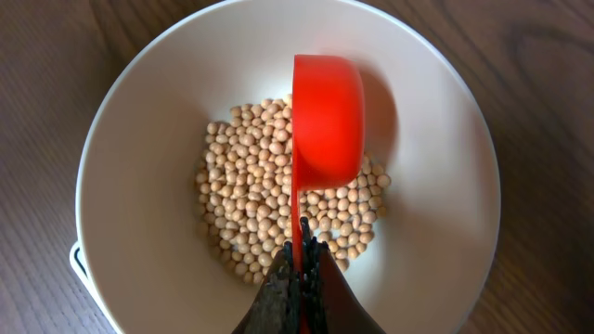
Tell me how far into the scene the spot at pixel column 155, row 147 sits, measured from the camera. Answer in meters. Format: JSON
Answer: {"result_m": 0.153}
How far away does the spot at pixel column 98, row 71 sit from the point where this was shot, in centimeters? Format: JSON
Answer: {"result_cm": 24.4}
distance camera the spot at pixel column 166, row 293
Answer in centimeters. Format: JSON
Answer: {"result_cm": 13.7}
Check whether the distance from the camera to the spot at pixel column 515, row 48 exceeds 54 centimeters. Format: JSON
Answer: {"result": false}
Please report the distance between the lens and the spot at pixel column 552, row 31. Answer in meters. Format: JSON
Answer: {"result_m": 0.229}
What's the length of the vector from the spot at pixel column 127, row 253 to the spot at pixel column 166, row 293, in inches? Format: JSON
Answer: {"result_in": 1.0}
